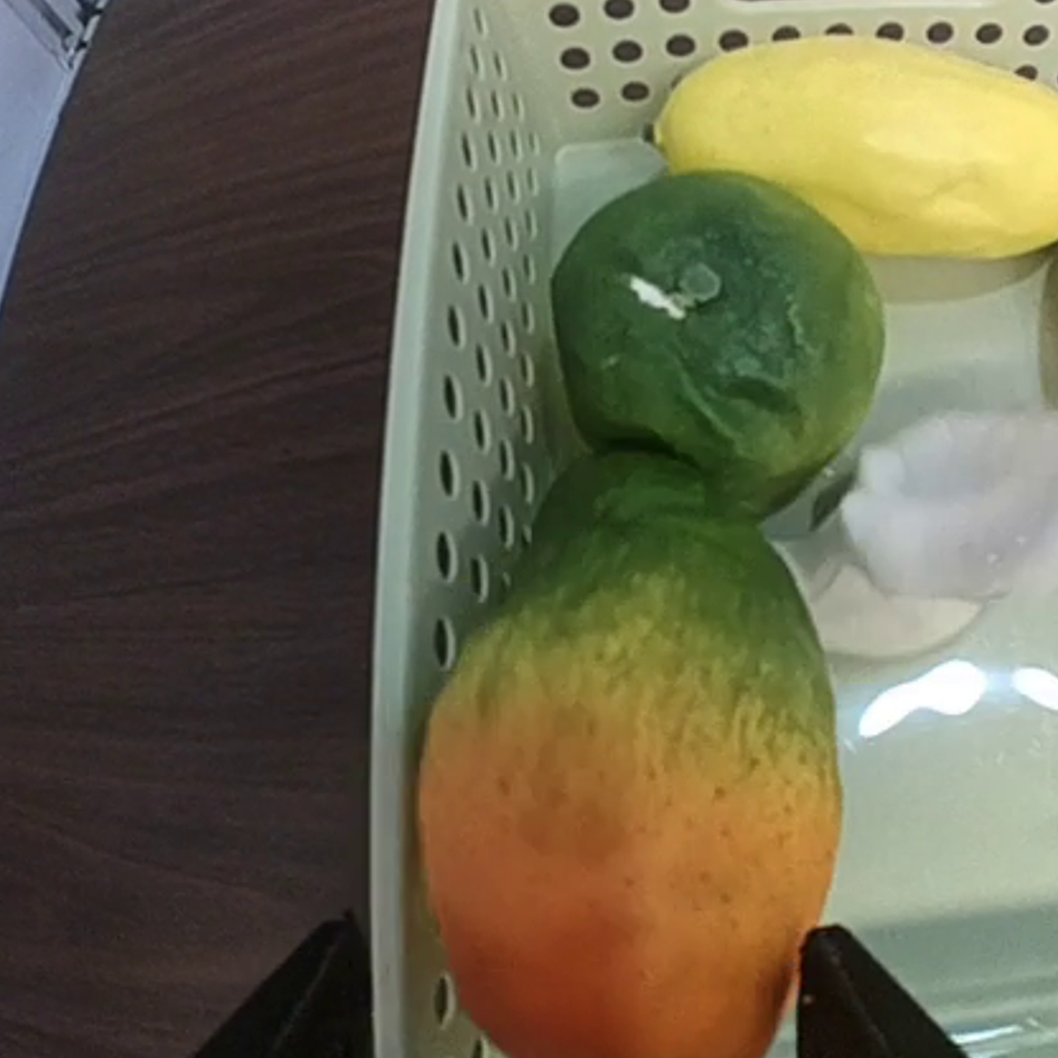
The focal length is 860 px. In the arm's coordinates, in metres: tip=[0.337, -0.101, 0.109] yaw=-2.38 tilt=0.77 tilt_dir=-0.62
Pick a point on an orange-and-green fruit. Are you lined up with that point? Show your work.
Orange-and-green fruit: pixel (629, 787)
Spot straight below the gripper: (582, 969)
Gap right in the image ≈ 0.007 m
Gap up in the image ≈ 0.023 m
Image right, in the arm's axes = (cos(yaw), sin(yaw)) = (cos(-2.38), sin(-2.38)) = (-0.724, -0.690)
Image up, in the arm's axes = (-sin(yaw), cos(yaw)) = (0.690, -0.724)
Move = gap right × image right + gap up × image up = 0.007 × (-0.724, -0.690) + 0.023 × (0.690, -0.724) = (0.011, -0.021) m
New position = tip + move = (0.337, -0.101) + (0.011, -0.021) = (0.348, -0.122) m
Length of the move = √(0.011² + (-0.021)²) = 0.024 m
Lined up (within 0.02 m)? 0.024 ≥ 0.02, so no
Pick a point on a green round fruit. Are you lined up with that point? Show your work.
Green round fruit: pixel (718, 316)
Spot straight below the gripper: (582, 969)
Gap right in the image ≈ 0.019 m
Gap up in the image ≈ 0.110 m
Image right, in the arm's axes = (cos(yaw), sin(yaw)) = (cos(-2.38), sin(-2.38)) = (-0.724, -0.690)
Image up, in the arm's axes = (-sin(yaw), cos(yaw)) = (0.690, -0.724)
Move = gap right × image right + gap up × image up = 0.019 × (-0.724, -0.690) + 0.110 × (0.690, -0.724) = (0.062, -0.093) m
New position = tip + move = (0.337, -0.101) + (0.062, -0.093) = (0.399, -0.194) m
Length of the move = √(0.062² + (-0.093)²) = 0.112 m
Lined up (within 0.02 m)? 0.112 ≥ 0.02, so no
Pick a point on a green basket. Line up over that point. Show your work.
Green basket: pixel (995, 807)
Spot straight below the gripper: (582, 969)
Gap right in the image ≈ 0.080 m
Gap up in the image ≈ 0.015 m
Image right, in the arm's axes = (cos(yaw), sin(yaw)) = (cos(-2.38), sin(-2.38)) = (-0.724, -0.690)
Image up, in the arm's axes = (-sin(yaw), cos(yaw)) = (0.690, -0.724)
Move = gap right × image right + gap up × image up = 0.080 × (-0.724, -0.690) + 0.015 × (0.690, -0.724) = (-0.048, -0.066) m
New position = tip + move = (0.337, -0.101) + (-0.048, -0.066) = (0.289, -0.167) m
Length of the move = √((-0.048)² + (-0.066)²) = 0.082 m
Lined up to begin with (within 0.02 m)? 0.082 ≥ 0.02, so no
